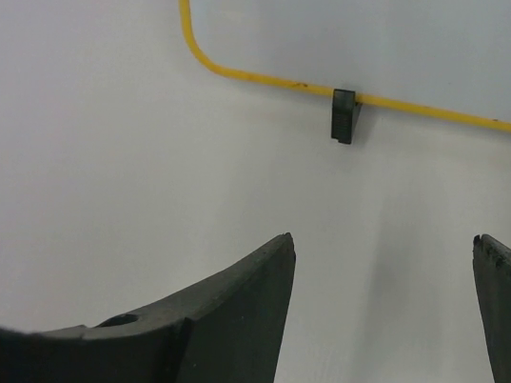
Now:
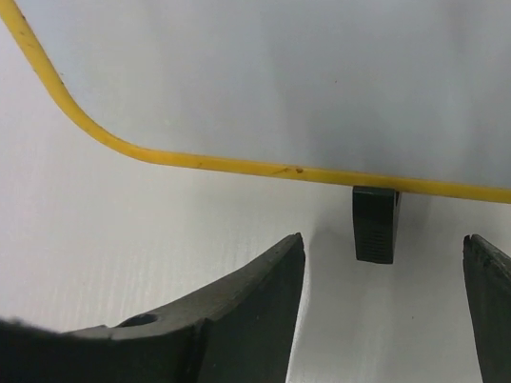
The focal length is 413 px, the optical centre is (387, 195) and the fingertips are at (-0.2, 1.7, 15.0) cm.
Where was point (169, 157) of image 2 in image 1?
[233, 72]
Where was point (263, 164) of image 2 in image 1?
[285, 80]
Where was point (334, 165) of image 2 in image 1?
[325, 78]
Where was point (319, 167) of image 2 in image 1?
[317, 84]
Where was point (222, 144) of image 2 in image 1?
[265, 65]
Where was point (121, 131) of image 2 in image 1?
[210, 54]
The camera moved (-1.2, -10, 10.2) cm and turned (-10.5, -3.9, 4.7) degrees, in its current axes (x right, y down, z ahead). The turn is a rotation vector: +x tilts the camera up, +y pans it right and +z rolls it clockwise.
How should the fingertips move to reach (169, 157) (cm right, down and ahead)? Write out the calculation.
In image 1: (233, 72)
Lens distortion: small
Without the rotation = (233, 72) rotated by (10.5, 3.9, -4.7) degrees = (241, 1)
Shift in y = 1 - 157 = -156 px
Pixels from centre = 1 - 195 = -194 px
Depth = (focal length * move down - pixels from centre * move ahead) / shift = (413 * (-10) - (-194) * 10.2) / (-156) = (-4130 - (-1978.8)) / (-156) = -2151.2 / (-156) = 13.8 cm
Right of the camera = (x - centre x) * depth / focal length = (169 - 387) * 13.8 / 413 = -7.3 cm
Down from the camera = (y - centre y) * depth / focal length = (157 - 195) * 13.8 / 413 = -1.3 cm
From the fingertips = (right, down, depth) - fingertips = (-7.3, -1.3, 13.8) - (-0.2, 1.7, 15.0) = (-7.1, -3.0, -1.2) cm
Between the fingers? no
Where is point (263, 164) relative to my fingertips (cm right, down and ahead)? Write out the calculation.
In image 1: (285, 80)
Lens distortion: small
Without the rotation = (285, 80) rotated by (10.5, 3.9, -4.7) degrees = (296, 4)
Shift in y = 4 - 164 = -160 px
Pixels from centre = 4 - 195 = -191 px
Depth = (focal length * move down - pixels from centre * move ahead) / shift = (413 * (-10) - (-191) * 10.2) / (-160) = (-4130 - (-1948.2)) / (-160) = -2181.8 / (-160) = 13.6 cm
Right of the camera = (x - centre x) * depth / focal length = (263 - 387) * 13.6 / 413 = -4.1 cm
Down from the camera = (y - centre y) * depth / focal length = (164 - 195) * 13.6 / 413 = -1.0 cm
From the fingertips = (right, down, depth) - fingertips = (-4.1, -1.0, 13.6) - (-0.2, 1.7, 15.0) = (-3.9, -2.7, -1.4) cm
Between the fingers? no
